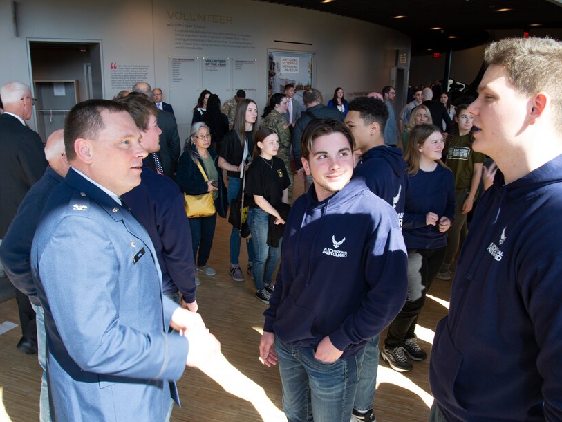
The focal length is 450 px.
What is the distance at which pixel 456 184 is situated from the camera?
14.4ft

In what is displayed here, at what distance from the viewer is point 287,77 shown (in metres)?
11.5

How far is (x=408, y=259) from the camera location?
298cm

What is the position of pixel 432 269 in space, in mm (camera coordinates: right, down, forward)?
(1037, 401, 3089)

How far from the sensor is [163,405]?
1558 millimetres

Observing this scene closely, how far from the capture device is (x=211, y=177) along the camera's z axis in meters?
4.14

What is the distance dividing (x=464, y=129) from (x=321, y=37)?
8744 millimetres

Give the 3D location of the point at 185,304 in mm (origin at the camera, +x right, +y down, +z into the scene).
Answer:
(-552, 541, 2569)

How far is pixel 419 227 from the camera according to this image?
292cm

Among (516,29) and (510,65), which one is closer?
(510,65)

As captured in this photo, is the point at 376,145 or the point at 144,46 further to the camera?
the point at 144,46

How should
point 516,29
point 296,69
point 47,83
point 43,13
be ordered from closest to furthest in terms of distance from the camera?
1. point 43,13
2. point 47,83
3. point 296,69
4. point 516,29

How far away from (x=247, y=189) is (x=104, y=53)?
627 centimetres

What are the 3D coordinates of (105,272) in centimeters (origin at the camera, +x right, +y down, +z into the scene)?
(-49, 17, 125)

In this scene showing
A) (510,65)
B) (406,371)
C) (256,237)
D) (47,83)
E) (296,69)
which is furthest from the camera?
(296,69)

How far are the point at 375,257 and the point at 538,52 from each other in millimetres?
813

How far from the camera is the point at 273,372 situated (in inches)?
124

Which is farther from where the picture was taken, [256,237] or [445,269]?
[445,269]

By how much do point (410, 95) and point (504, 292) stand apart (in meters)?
18.1

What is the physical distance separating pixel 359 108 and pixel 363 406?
66.7 inches

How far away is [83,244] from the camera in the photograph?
1230 millimetres

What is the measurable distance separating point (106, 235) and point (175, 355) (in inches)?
17.0

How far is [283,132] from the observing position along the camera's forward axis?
5.67 m
